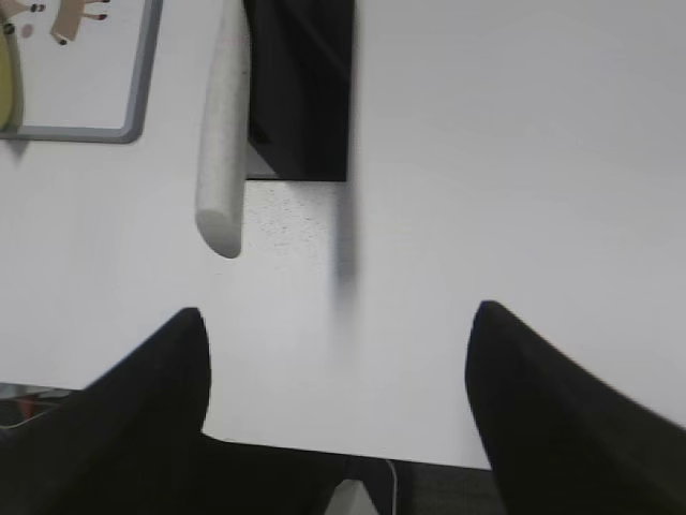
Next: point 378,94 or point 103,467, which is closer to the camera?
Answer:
Point 103,467 is the nearer one.
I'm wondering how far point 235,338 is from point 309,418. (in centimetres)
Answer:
approx 7.5 centimetres
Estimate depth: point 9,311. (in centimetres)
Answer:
Approximately 40.0 centimetres.
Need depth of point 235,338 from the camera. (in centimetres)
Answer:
Maybe 37.1 centimetres.
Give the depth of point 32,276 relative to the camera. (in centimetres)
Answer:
It's 40.2 centimetres away.
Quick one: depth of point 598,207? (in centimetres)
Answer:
Its depth is about 34.9 centimetres.
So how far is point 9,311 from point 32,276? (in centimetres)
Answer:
Just about 3.1 centimetres.
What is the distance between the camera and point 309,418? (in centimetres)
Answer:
It's 35.4 centimetres away.
